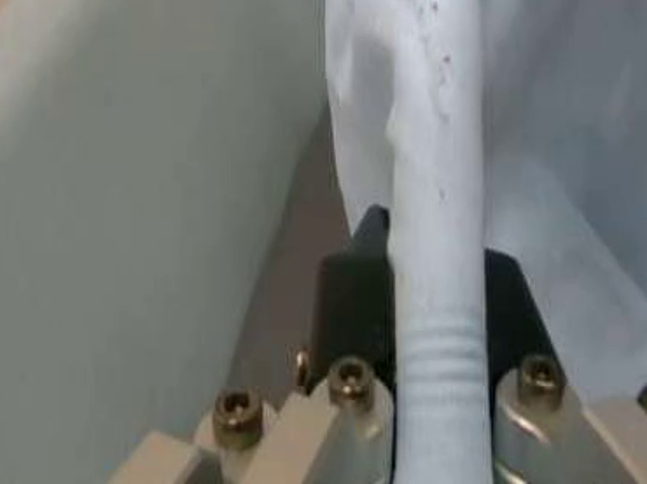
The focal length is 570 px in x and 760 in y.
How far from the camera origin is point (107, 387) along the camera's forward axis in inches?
24.29

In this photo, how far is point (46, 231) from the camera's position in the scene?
569 mm

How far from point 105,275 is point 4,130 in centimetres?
14.6

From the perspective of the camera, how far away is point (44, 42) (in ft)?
1.94

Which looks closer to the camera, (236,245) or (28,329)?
(28,329)

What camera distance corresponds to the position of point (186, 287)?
0.72 metres

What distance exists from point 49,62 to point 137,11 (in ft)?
0.42

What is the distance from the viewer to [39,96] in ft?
1.90

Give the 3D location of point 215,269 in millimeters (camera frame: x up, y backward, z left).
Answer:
(-29, -771, 143)

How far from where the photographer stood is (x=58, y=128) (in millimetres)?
588

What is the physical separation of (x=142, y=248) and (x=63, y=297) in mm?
105

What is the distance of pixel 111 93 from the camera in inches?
25.29

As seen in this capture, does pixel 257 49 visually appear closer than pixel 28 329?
No

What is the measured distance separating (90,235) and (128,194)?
0.202 feet

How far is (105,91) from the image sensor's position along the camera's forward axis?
63.8cm

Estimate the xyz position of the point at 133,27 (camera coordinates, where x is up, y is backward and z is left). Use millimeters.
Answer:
(189, -677, 221)
